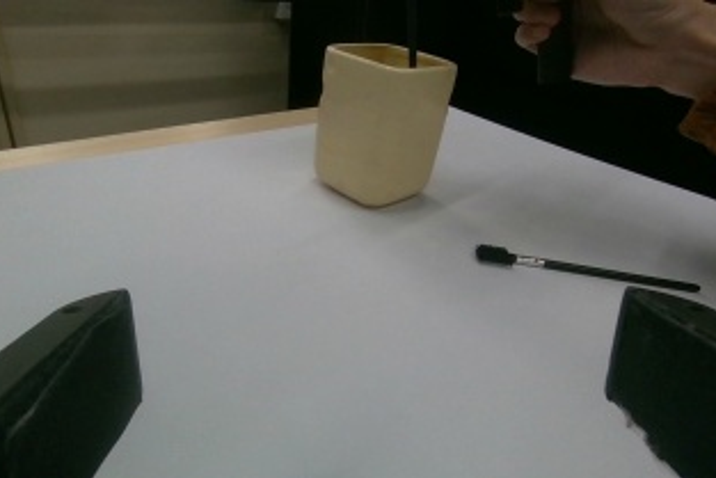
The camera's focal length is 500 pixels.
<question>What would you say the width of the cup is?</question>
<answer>3.9 inches</answer>
